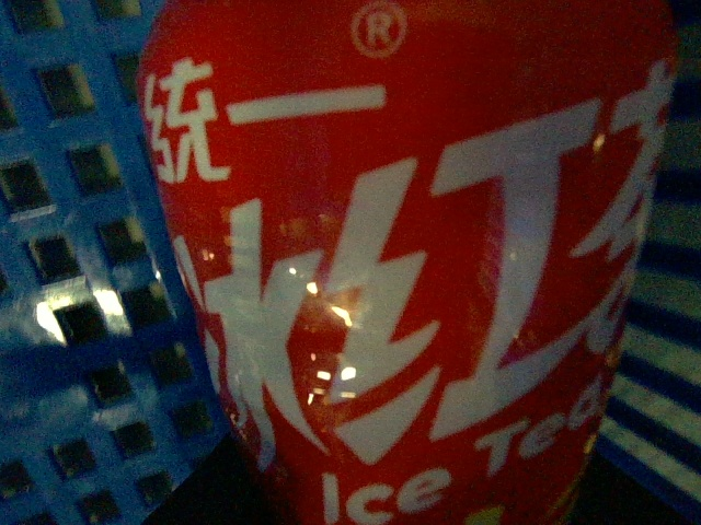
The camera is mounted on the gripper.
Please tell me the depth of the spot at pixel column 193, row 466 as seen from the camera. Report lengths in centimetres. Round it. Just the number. 11
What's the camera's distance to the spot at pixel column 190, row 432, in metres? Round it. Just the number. 0.11
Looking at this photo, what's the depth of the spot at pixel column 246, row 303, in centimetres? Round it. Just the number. 6
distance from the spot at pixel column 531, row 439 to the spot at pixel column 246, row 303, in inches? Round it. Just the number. 2
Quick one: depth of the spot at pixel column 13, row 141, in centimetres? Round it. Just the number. 8
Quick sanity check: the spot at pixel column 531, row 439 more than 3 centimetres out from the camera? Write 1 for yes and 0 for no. 1
